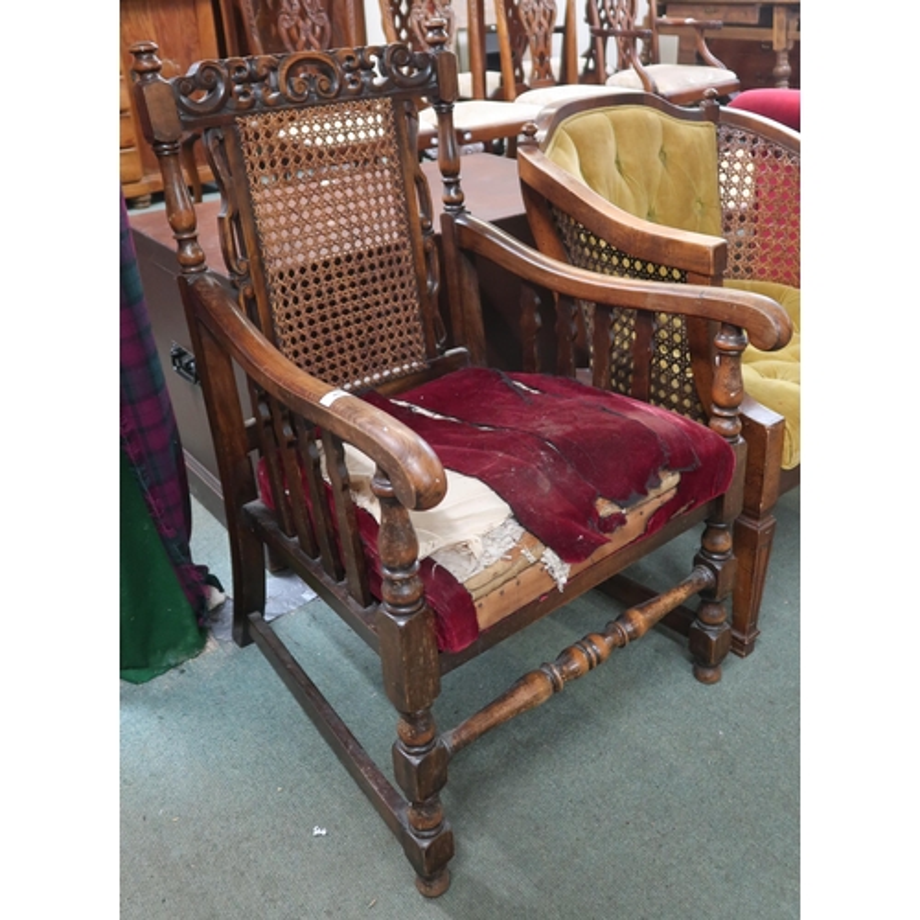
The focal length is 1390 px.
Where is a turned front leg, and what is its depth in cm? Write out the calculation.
Location: (413, 696)
Endpoints: (379, 471), (435, 895)
Size in the image = √((435 - 379)² + (895 - 471)²) = 428 px
Actual size ≈ 52.0 cm
Depth = focal length · actual size / size in the image = 1390 · 52.0 / 428 = 168.9 cm
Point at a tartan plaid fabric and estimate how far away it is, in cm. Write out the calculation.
Location: (153, 431)
Endpoints: (124, 199), (201, 619)
Size in the image = √((201 - 124)² + (619 - 199)²) = 427 px
Actual size ≈ 64.5 cm
Depth = focal length · actual size / size in the image = 1390 · 64.5 / 427 = 210.0 cm
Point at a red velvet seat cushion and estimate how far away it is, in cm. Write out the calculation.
Location: (549, 464)
Endpoints: (265, 494), (725, 446)
Size in the image = √((725 - 265)² + (494 - 446)²) = 462 px
Actual size ≈ 61.9 cm
Depth = focal length · actual size / size in the image = 1390 · 61.9 / 462 = 186.2 cm
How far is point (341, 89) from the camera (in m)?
1.927
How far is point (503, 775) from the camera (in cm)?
196.7
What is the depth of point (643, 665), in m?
2.160
